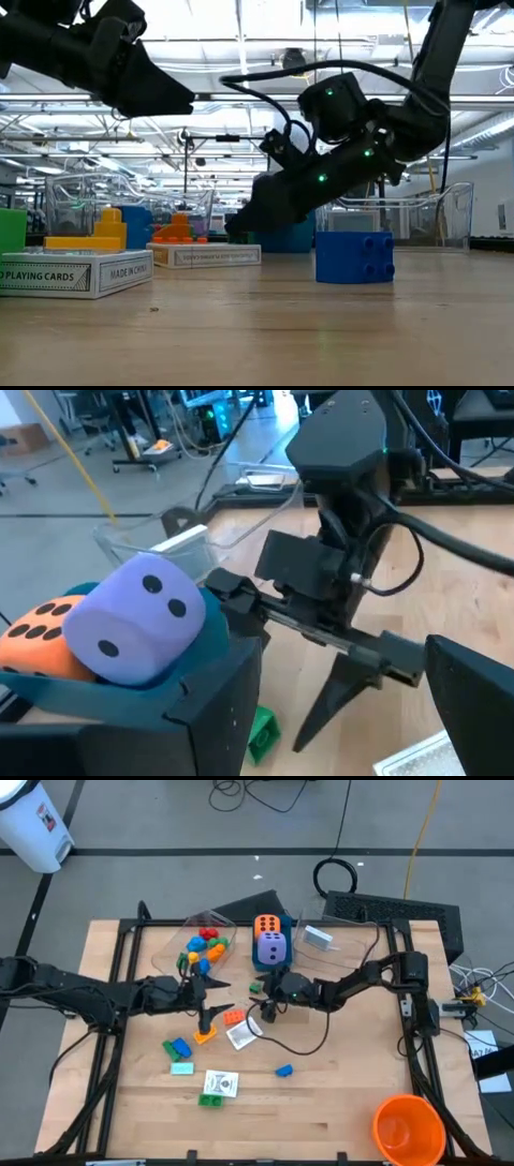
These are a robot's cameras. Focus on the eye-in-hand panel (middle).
What's the horizontal offset of the purple die at (x=138, y=613) from the tool tip in this view? I need it in inches. Use signs: + is right. Answer: -5.3
How far is the purple die at (x=138, y=613) in front of your fingers, counting only the gripper's forward direction? I need it in inches. Answer: 5.2
